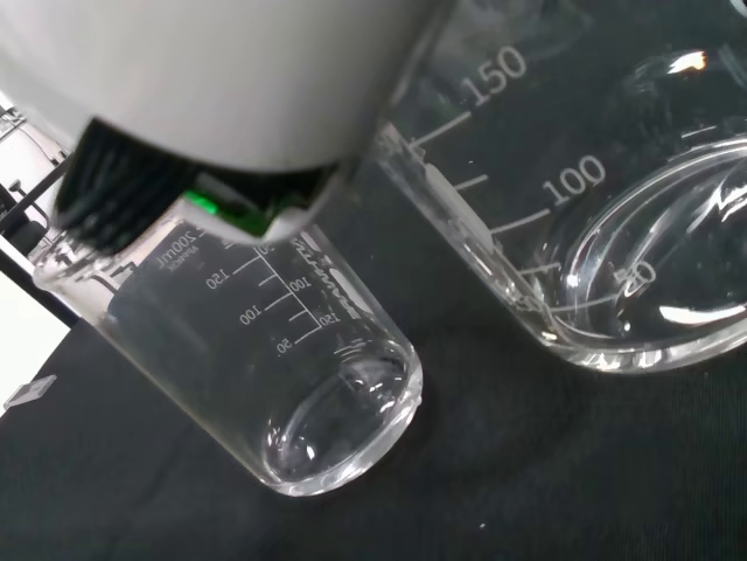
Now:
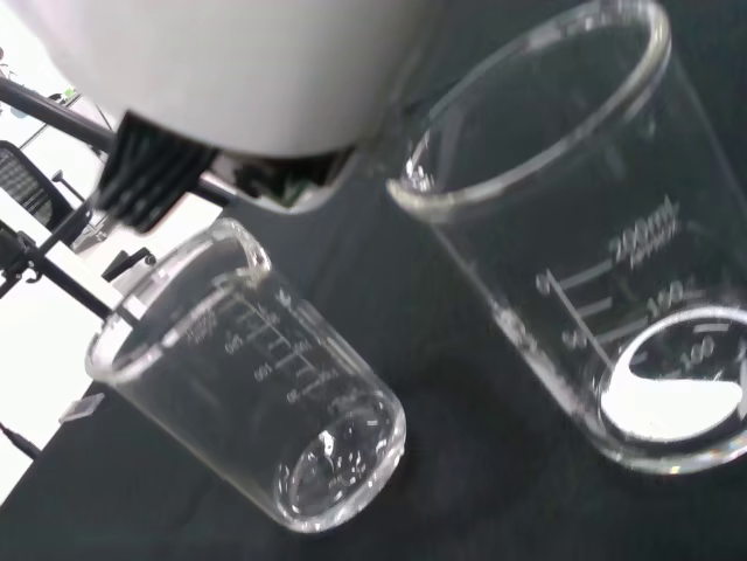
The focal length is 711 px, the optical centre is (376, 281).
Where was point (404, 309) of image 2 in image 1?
[412, 261]
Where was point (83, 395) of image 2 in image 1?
[33, 378]
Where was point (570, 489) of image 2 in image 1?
[644, 426]
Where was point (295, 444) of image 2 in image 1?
[289, 397]
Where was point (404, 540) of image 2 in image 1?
[427, 497]
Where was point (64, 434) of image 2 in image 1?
[10, 417]
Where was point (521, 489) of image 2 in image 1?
[577, 431]
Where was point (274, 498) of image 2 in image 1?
[261, 459]
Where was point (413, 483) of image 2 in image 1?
[435, 435]
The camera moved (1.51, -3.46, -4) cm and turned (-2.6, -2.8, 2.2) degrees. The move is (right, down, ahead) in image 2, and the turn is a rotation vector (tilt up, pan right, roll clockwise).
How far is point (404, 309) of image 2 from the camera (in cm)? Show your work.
Same point in image 1: (412, 261)
Lens distortion: small
Without the rotation = (412, 261) rotated by (2.6, 2.8, -2.2) degrees = (446, 226)
Disparity in y = 226 - 309 = -83 px
Pixels from centre = 226 - 281 = -55 px
Depth = (focal length × move down - pixels from centre × move ahead) / disparity = (711 × (-3.46) - (-55) × (-4)) / (-83) = (-2460.06 - 220) / (-83) = -2680.06 / (-83) = 32.3 cm
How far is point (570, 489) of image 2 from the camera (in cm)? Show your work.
Same point in image 1: (644, 426)
Lens distortion: small
Without the rotation = (644, 426) rotated by (2.6, 2.8, -2.2) degrees = (687, 384)
Disparity in x = 687 - 570 = 117 px
Pixels from centre = 687 - 376 = 311 px
Depth = (focal length × move right - pixels from centre × move ahead) / disparity = (711 × 1.51 - 311 × (-4)) / 117 = (1073.61 - (-1244)) / 117 = 2317.61 / 117 = 19.8 cm
